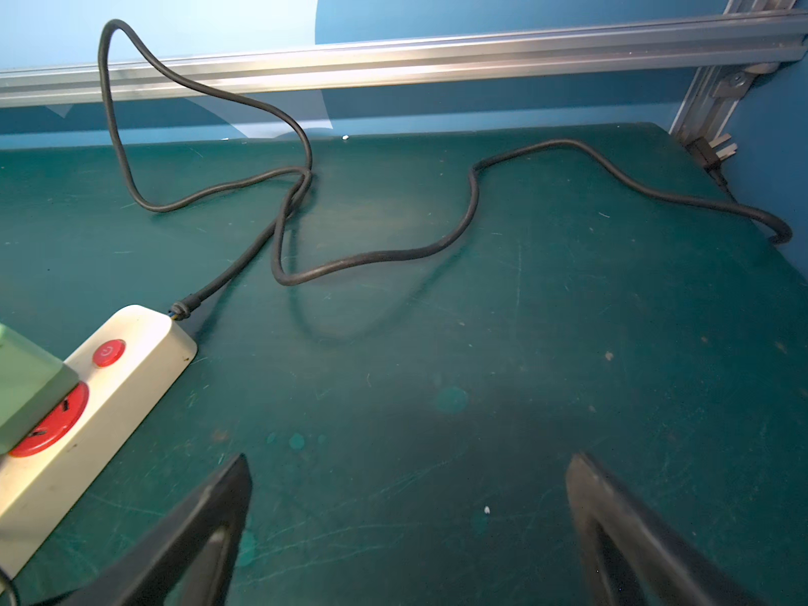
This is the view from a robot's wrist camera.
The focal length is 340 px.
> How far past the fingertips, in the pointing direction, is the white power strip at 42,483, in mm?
about 37mm
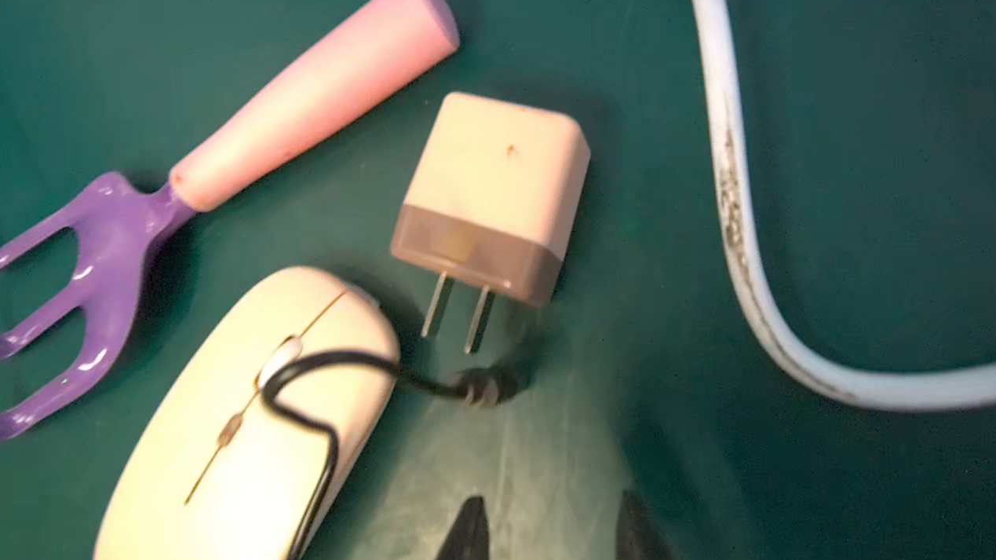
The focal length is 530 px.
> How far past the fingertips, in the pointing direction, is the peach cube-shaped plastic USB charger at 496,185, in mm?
about 62mm
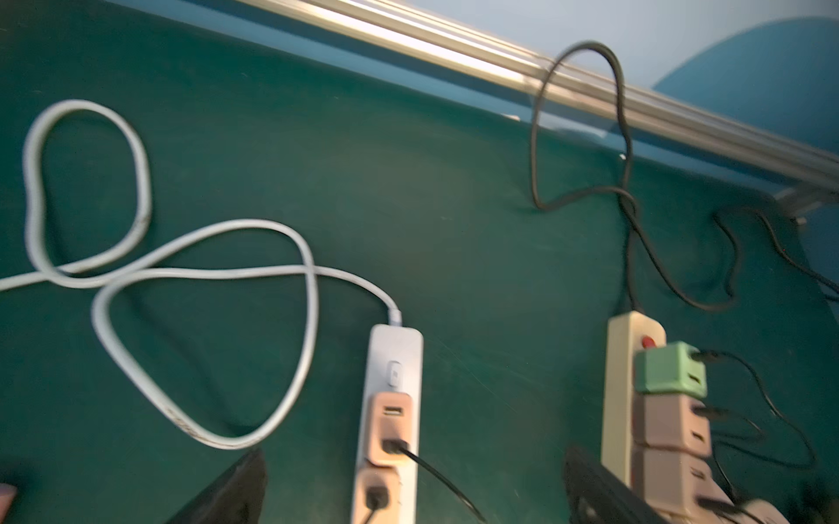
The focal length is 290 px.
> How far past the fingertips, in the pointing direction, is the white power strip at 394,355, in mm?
about 126mm
